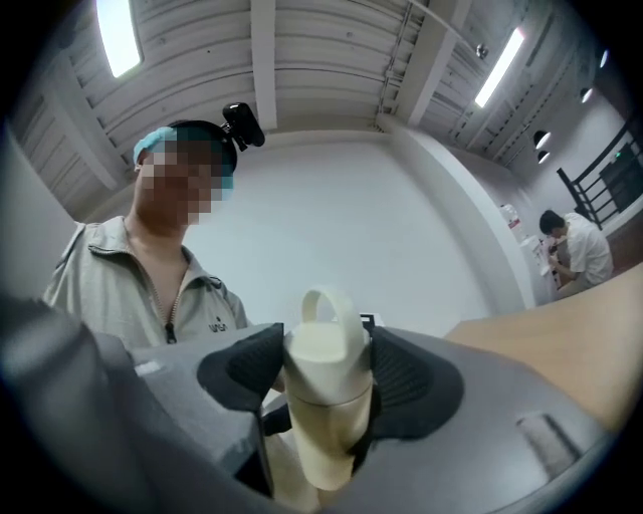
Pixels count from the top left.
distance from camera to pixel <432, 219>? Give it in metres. 1.036 metres
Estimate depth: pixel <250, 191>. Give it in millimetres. 916 millimetres
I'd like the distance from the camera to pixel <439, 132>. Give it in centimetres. 173.4 centimetres
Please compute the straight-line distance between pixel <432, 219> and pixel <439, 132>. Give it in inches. 82.8 inches
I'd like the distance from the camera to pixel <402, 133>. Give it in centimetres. 121.3 centimetres
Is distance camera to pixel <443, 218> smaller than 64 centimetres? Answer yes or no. no
